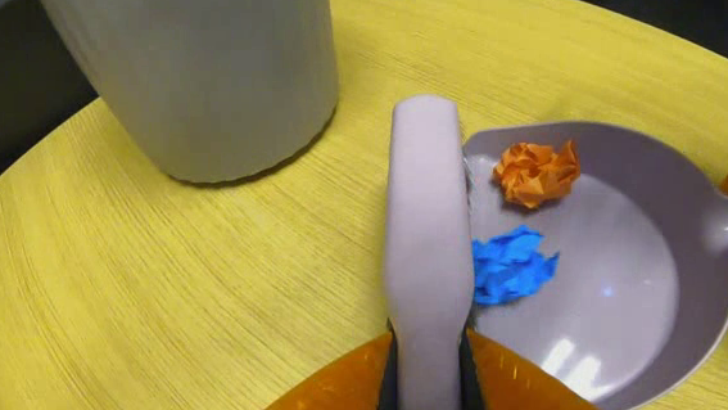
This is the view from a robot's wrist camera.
distance camera the surface at x=660, y=247
a: 102mm
b: 307mm
c: 147mm
d: 212mm
-> d: 212mm
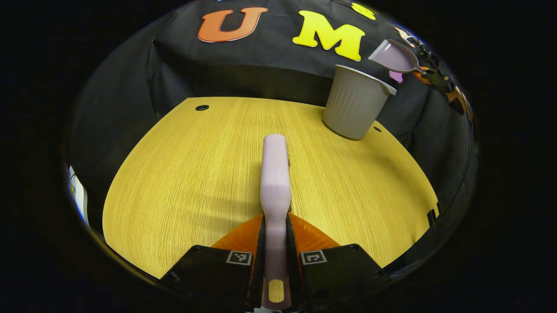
distance camera the surface at x=365, y=133
a: 583mm
b: 827mm
c: 411mm
-> c: 411mm
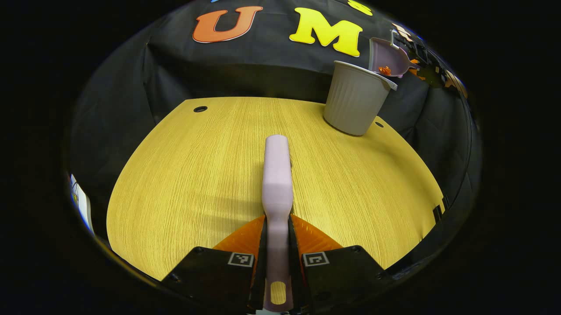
distance camera the surface at x=376, y=151
a: 372mm
b: 259mm
-> a: 372mm
